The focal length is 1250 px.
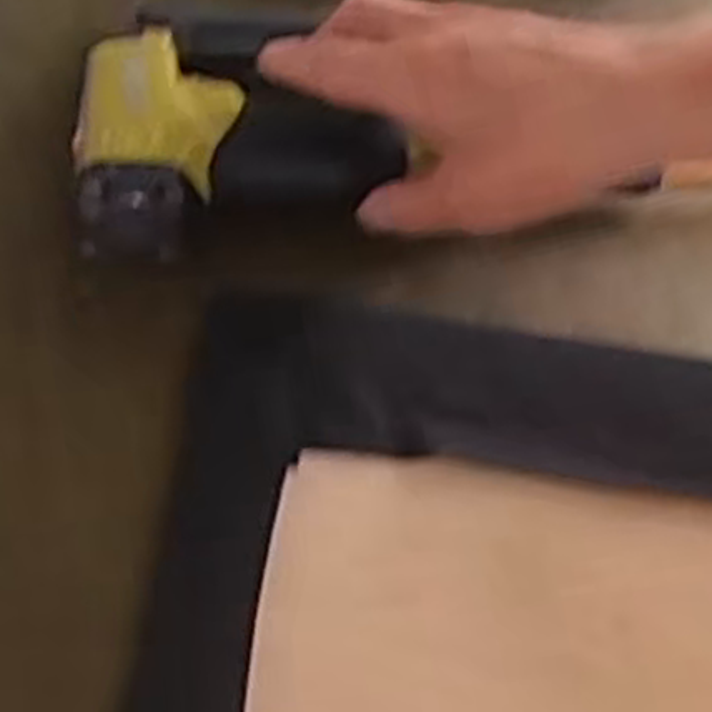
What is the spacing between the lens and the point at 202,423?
46.0 cm

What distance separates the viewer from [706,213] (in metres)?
0.577

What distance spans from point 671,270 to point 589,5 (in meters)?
0.200

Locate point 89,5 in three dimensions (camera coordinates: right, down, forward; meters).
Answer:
(-0.129, -0.169, 0.588)

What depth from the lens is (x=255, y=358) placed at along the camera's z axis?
0.479 meters

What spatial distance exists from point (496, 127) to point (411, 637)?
0.578ft

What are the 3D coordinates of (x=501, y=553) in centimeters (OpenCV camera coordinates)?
(4.9, 6.7, 43.9)

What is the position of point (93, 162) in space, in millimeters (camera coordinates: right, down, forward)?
(-102, -75, 475)

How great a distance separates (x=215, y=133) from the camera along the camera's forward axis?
0.514 m

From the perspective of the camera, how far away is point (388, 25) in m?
0.474

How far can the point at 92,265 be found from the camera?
0.498m

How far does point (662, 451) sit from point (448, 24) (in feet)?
0.578

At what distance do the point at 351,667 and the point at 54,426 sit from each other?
0.138 m

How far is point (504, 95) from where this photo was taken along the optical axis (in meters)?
0.436

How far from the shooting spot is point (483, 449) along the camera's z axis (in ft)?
1.543

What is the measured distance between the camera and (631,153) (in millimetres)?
446
